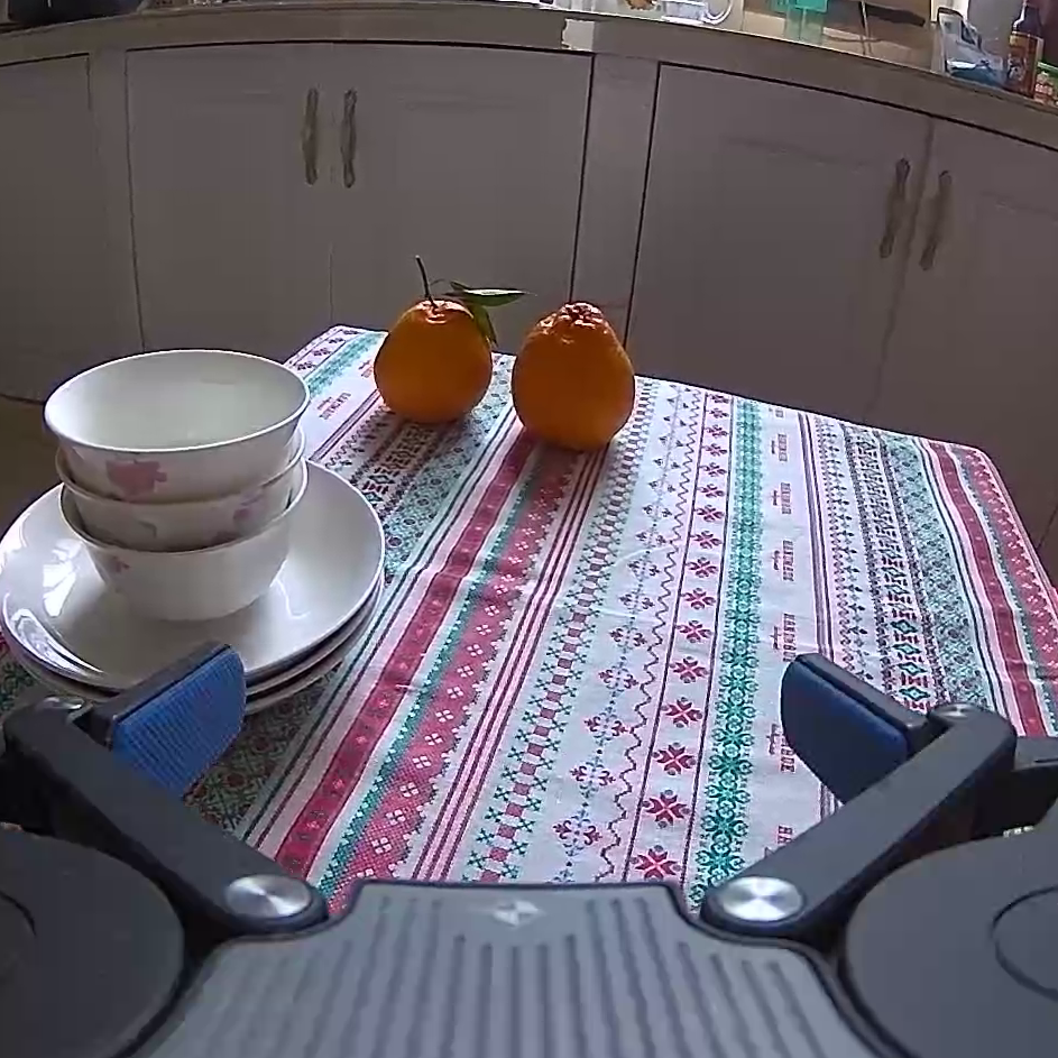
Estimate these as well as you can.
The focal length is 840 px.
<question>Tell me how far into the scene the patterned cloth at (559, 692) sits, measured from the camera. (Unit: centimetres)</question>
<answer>36.2 centimetres</answer>
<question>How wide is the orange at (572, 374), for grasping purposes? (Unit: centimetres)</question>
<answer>7.8 centimetres</answer>
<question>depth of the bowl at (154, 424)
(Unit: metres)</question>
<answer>0.350 metres</answer>
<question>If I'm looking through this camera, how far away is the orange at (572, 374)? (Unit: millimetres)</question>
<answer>516 millimetres</answer>
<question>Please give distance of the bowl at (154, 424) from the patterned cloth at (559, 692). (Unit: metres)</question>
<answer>0.217 metres</answer>
